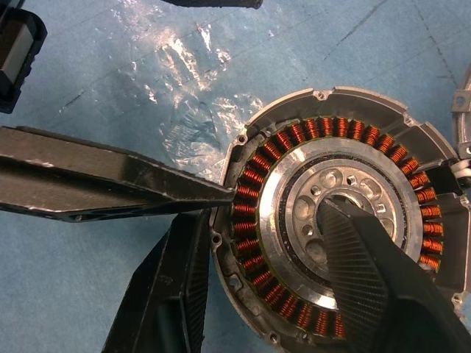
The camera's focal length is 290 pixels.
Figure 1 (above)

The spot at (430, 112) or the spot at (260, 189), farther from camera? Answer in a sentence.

Checking the spot at (430, 112) against the spot at (260, 189), the farther from the camera turns out to be the spot at (430, 112).

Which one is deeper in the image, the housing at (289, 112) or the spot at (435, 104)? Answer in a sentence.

Between the spot at (435, 104) and the housing at (289, 112), the greater distance from the camera belongs to the spot at (435, 104).

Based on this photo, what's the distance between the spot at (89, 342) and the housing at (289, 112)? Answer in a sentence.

The actual distance between the spot at (89, 342) and the housing at (289, 112) is close to 5.3 inches.

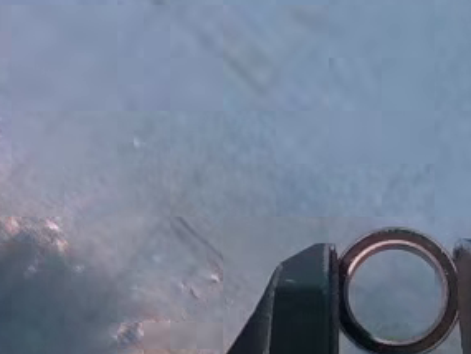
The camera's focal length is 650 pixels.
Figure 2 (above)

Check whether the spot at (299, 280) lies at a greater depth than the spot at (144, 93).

No.

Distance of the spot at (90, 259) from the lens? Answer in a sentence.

The distance from the camera to the spot at (90, 259) is 5.7 inches.

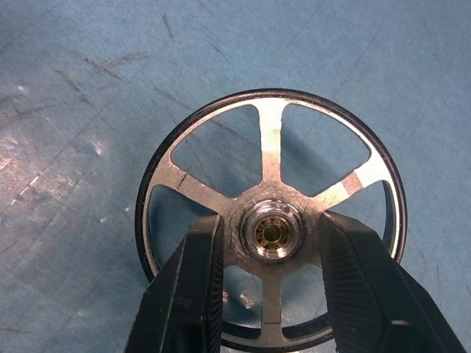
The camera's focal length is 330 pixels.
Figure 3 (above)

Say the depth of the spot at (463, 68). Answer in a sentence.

The camera sees the spot at (463, 68) at a depth of 8.5 inches.

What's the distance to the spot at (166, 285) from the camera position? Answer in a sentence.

Seen from the camera, the spot at (166, 285) lies at a depth of 2.7 inches.

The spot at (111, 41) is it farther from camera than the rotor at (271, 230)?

Yes.

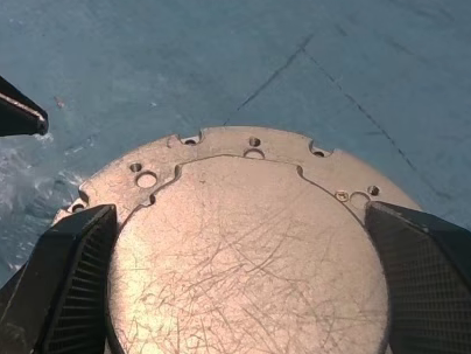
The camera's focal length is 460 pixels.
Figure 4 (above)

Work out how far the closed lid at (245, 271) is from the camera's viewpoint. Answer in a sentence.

From where the picture was taken, the closed lid at (245, 271) is about 3.7 inches away.

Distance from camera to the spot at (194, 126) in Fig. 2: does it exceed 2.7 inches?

Yes.

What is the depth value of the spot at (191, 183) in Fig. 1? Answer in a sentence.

The spot at (191, 183) in Fig. 1 sits 2.9 inches from the camera.

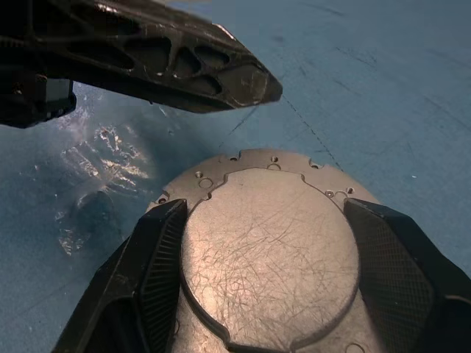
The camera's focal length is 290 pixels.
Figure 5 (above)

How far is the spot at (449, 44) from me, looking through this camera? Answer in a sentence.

In this image, the depth of the spot at (449, 44) is roughly 8.9 inches.

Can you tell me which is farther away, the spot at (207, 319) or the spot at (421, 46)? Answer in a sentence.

Out of the spot at (207, 319) and the spot at (421, 46), the one further from the camera is the spot at (421, 46).

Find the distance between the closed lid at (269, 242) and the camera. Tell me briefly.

The depth of the closed lid at (269, 242) is 3.5 inches.

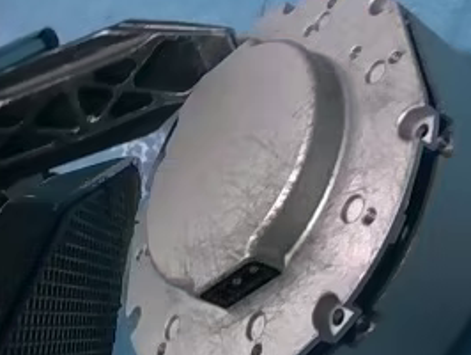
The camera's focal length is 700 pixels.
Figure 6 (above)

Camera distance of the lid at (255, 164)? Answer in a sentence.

From the viewpoint of this photo, the lid at (255, 164) is 5.4 inches away.

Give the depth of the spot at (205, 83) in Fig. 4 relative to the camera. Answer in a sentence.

From where the picture was taken, the spot at (205, 83) in Fig. 4 is about 7.9 inches away.

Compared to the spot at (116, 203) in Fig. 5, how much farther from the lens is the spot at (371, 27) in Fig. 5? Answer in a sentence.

The front-to-back separation from the spot at (116, 203) in Fig. 5 back to the spot at (371, 27) in Fig. 5 is 3.5 inches.

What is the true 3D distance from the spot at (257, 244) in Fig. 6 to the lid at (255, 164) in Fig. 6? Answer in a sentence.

The direct distance between the spot at (257, 244) in Fig. 6 and the lid at (255, 164) in Fig. 6 works out to 0.6 inches.

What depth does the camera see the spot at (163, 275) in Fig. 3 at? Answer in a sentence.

Measured from the camera, the spot at (163, 275) in Fig. 3 is 2.8 inches away.

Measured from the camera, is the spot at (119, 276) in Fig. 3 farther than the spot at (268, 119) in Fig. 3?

Yes.

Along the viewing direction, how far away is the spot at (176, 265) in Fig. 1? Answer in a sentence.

The distance from the camera to the spot at (176, 265) in Fig. 1 is 2.7 inches.

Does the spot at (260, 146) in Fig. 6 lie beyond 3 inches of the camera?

Yes.

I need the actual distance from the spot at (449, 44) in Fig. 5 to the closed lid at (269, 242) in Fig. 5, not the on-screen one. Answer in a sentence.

Going straight from the spot at (449, 44) in Fig. 5 to the closed lid at (269, 242) in Fig. 5 covers 9.5 inches.

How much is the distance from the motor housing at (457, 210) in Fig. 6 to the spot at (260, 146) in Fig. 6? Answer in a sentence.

distance from the motor housing at (457, 210) in Fig. 6 to the spot at (260, 146) in Fig. 6 is roughly 1.6 inches

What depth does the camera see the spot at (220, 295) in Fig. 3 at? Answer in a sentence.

The spot at (220, 295) in Fig. 3 is at a depth of 3.1 inches.

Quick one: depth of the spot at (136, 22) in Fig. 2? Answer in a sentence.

The spot at (136, 22) in Fig. 2 lies at roughly 6.7 inches from the camera.

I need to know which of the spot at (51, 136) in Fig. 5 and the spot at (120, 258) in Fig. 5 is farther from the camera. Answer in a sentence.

Between the spot at (51, 136) in Fig. 5 and the spot at (120, 258) in Fig. 5, the object deeper in the scene is the spot at (51, 136) in Fig. 5.

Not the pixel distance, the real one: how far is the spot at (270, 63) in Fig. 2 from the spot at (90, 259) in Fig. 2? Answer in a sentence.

The spot at (270, 63) in Fig. 2 and the spot at (90, 259) in Fig. 2 sit about 2.5 inches from each other.

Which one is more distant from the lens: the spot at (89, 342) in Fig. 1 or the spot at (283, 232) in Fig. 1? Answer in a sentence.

Between the spot at (89, 342) in Fig. 1 and the spot at (283, 232) in Fig. 1, the one lying at greater depth is the spot at (89, 342) in Fig. 1.

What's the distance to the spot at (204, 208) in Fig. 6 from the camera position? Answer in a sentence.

In camera coordinates, the spot at (204, 208) in Fig. 6 has a depth of 5.7 inches.

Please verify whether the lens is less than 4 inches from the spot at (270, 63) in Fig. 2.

No.

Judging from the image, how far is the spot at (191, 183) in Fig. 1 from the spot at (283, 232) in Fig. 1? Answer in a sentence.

Taking depth into account, the spot at (191, 183) in Fig. 1 and the spot at (283, 232) in Fig. 1 are 1.9 inches apart.

